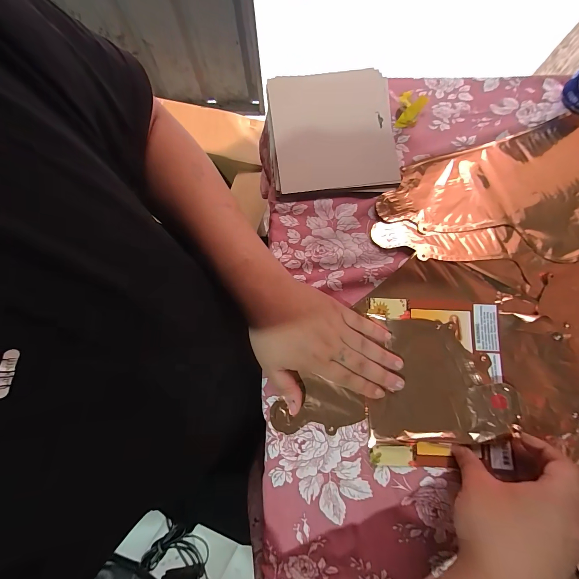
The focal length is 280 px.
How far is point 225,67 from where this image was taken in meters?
1.20

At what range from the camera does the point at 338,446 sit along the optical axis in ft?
1.09

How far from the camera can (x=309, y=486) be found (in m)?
0.32

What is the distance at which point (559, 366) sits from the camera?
33.9cm

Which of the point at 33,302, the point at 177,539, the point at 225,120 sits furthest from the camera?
the point at 225,120

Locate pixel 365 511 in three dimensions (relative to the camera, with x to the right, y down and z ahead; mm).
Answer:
(84, 245, 315)

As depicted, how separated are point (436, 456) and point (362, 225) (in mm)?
295

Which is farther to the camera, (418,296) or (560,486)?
(418,296)

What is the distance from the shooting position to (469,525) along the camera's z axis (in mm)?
237

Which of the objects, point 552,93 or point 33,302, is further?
point 552,93

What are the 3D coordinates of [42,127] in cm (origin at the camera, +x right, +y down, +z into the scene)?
(-15.7, -10.3, 18.1)

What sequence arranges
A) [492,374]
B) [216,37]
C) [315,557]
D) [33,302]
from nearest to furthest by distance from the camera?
[33,302] < [315,557] < [492,374] < [216,37]

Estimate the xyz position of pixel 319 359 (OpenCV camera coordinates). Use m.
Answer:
(0.034, 0.080, 0.323)

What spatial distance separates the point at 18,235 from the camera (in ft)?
0.53

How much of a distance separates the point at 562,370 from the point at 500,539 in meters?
0.22

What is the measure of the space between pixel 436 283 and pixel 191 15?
1321 mm

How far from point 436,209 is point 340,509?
392 millimetres

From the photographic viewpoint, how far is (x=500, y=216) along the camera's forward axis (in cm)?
38.6

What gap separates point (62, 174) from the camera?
0.19m

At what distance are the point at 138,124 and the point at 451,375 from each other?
17.78 inches

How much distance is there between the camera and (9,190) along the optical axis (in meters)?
0.16

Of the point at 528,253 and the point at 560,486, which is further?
the point at 528,253

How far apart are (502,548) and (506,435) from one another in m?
0.13
